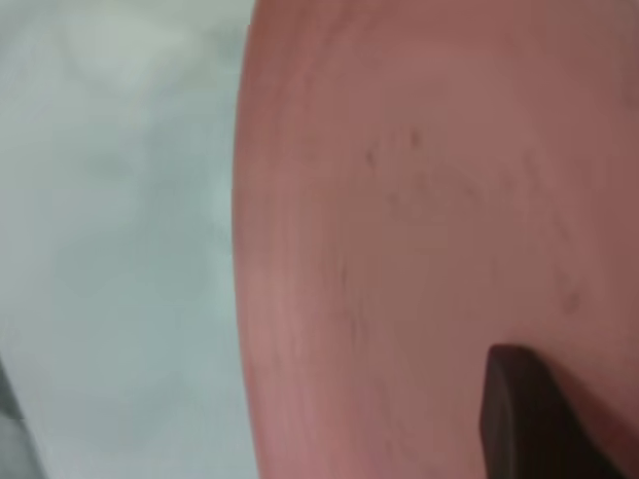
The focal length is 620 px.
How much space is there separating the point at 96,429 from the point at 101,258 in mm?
112

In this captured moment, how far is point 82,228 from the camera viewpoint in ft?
1.40

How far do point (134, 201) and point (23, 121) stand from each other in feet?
0.47

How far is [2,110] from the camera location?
50.6 cm

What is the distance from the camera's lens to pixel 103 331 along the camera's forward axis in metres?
0.38

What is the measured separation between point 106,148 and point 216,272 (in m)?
0.15

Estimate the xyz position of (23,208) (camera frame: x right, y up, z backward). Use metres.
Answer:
(-0.211, 0.022, -0.448)

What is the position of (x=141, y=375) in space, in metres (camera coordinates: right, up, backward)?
(-0.103, -0.079, -0.363)

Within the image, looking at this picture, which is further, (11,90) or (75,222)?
(11,90)

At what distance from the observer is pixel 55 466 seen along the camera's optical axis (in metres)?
0.35

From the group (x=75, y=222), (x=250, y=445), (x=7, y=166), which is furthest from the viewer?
(x=7, y=166)

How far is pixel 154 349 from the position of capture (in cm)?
37.0

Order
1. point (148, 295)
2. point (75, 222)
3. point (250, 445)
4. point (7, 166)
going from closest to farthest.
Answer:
1. point (250, 445)
2. point (148, 295)
3. point (75, 222)
4. point (7, 166)

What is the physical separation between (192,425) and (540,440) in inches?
11.01

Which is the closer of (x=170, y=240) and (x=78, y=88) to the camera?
(x=170, y=240)

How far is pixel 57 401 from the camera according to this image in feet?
1.20

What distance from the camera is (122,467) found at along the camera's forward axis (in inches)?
13.35

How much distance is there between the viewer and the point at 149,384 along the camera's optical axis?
0.36m

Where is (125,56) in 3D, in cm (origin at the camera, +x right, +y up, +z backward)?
(-15.5, 14.7, -50.2)

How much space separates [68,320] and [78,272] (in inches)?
1.30

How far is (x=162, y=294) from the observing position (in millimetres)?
387

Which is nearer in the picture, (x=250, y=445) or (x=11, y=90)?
(x=250, y=445)

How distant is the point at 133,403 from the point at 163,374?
0.073 feet
